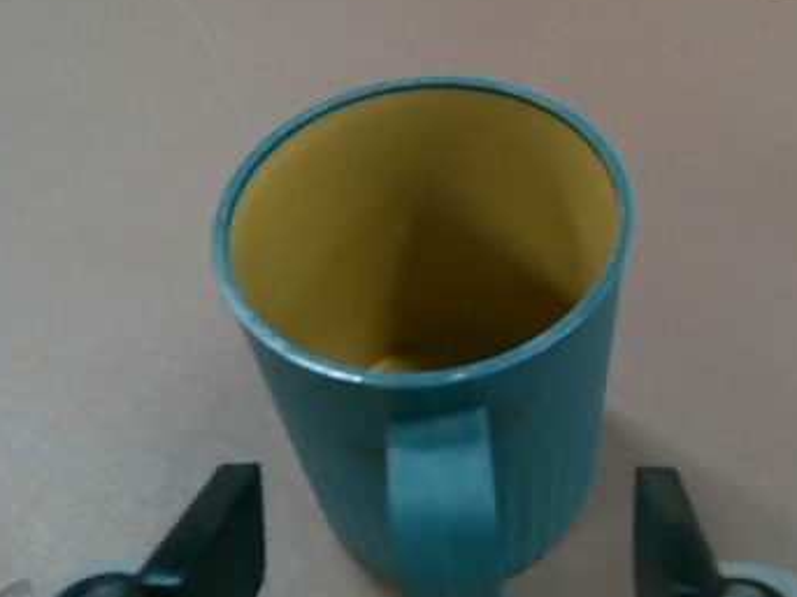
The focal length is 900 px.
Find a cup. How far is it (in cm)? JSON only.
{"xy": [426, 305], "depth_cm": 25.6}
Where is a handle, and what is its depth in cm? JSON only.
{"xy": [449, 574], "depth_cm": 14.8}
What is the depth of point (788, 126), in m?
0.341
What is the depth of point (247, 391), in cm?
26.5
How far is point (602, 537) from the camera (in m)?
0.229
